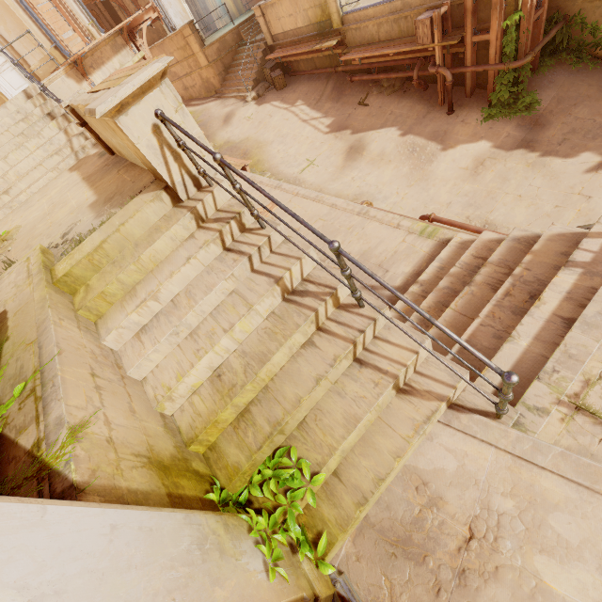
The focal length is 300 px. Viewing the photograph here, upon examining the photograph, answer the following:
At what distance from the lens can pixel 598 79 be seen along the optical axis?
8594 millimetres

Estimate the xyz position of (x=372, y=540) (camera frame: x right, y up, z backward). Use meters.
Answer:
(0.64, -2.11, -2.66)

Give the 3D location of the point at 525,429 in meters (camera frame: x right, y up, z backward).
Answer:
(2.08, -1.19, -2.79)

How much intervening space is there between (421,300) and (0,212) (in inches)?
419

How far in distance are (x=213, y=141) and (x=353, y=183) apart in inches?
347

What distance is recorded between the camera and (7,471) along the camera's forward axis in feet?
6.35

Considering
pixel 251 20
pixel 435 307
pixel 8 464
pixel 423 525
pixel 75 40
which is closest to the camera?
pixel 8 464

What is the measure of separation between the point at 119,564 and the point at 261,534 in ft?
4.19

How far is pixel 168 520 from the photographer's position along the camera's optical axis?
5.53 ft

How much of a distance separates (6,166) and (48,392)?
10229 mm

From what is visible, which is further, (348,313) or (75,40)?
(75,40)

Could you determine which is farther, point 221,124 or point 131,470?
point 221,124

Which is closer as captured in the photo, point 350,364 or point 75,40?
point 350,364

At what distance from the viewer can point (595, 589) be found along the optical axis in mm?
2039

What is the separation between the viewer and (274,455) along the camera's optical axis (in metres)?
2.97

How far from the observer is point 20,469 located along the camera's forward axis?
1898mm

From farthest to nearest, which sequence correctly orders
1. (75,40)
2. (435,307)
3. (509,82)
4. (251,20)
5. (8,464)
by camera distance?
(251,20)
(75,40)
(509,82)
(435,307)
(8,464)

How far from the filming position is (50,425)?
6.61 feet

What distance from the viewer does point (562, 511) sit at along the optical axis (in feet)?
7.55

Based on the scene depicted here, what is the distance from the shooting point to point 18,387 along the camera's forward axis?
2.37 m

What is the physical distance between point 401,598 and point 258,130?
16108 mm

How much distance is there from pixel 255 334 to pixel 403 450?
1870 millimetres

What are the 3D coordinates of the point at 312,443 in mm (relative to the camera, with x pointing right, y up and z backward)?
(113, -1368, -2889)
